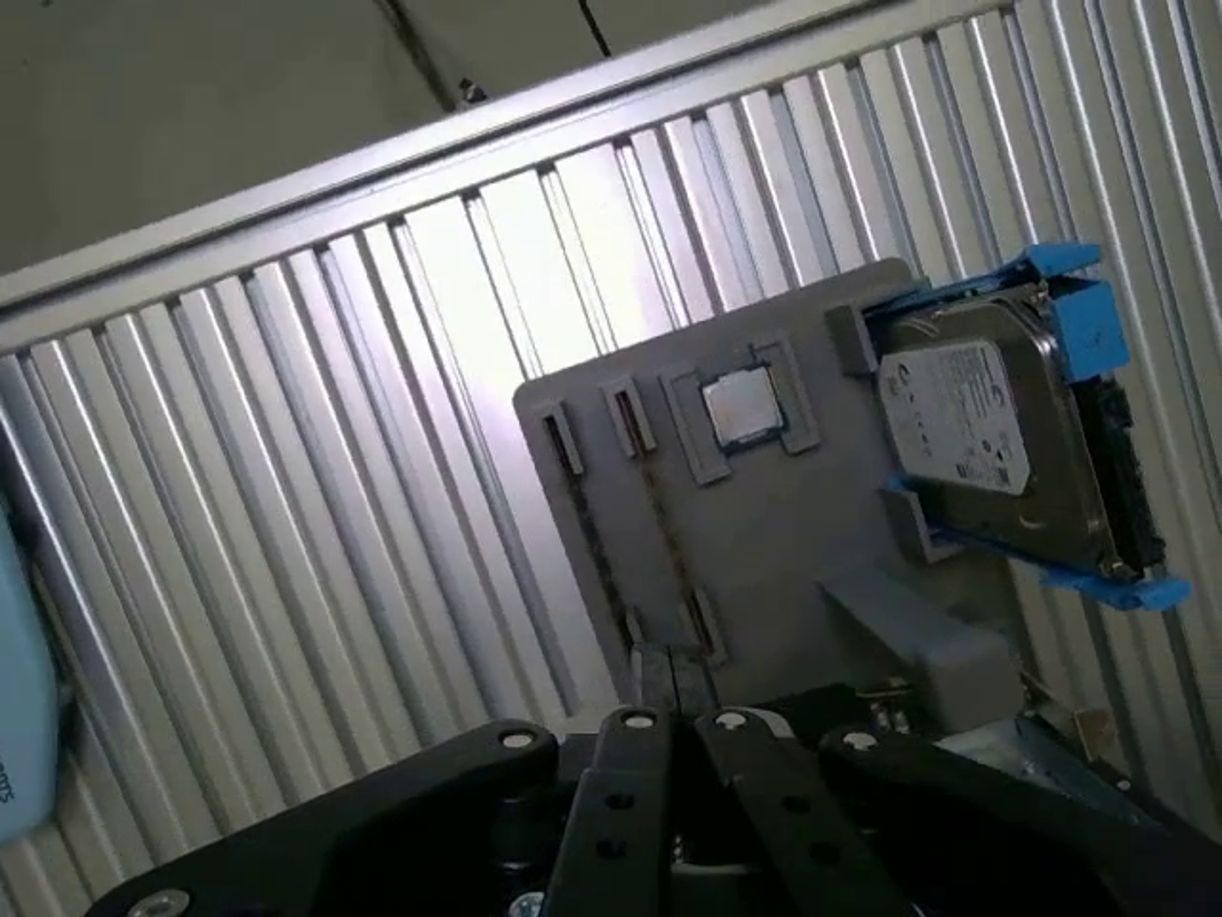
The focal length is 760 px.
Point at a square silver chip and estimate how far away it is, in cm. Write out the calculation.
Location: (739, 405)
Edges: (732, 373), (753, 439)
Size in the image = √((753 − 732)² + (439 − 373)²) = 69 px
Actual size ≈ 3.3 cm
Depth = focal length × actual size ÷ size in the image = 760 × 3.3 ÷ 69 = 36.3 cm
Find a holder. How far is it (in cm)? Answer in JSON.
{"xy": [764, 554], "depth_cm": 37.9}
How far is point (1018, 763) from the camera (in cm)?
36.9
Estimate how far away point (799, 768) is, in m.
0.102
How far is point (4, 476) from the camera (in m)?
0.379
